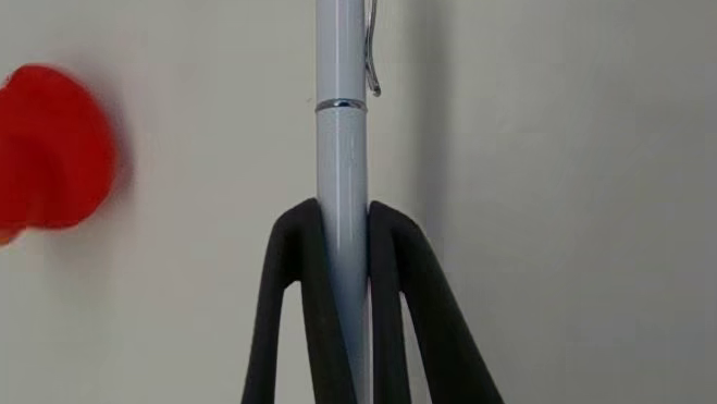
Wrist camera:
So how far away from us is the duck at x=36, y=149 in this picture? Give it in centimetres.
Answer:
Looking through the camera, the duck at x=36, y=149 is about 19.5 cm away.
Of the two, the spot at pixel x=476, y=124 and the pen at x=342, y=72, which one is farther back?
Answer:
Of the pair the spot at pixel x=476, y=124 and the pen at x=342, y=72, the one farther out is the spot at pixel x=476, y=124.
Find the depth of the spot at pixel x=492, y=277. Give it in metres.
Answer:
From where the picture was taken, the spot at pixel x=492, y=277 is about 0.202 m away.
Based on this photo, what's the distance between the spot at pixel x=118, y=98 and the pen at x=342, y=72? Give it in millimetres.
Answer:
The spot at pixel x=118, y=98 and the pen at x=342, y=72 sit about 123 mm from each other.
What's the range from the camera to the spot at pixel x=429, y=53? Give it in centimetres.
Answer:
The camera sees the spot at pixel x=429, y=53 at a depth of 19.7 cm.
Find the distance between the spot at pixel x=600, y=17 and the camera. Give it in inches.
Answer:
Looking through the camera, the spot at pixel x=600, y=17 is about 7.4 in away.
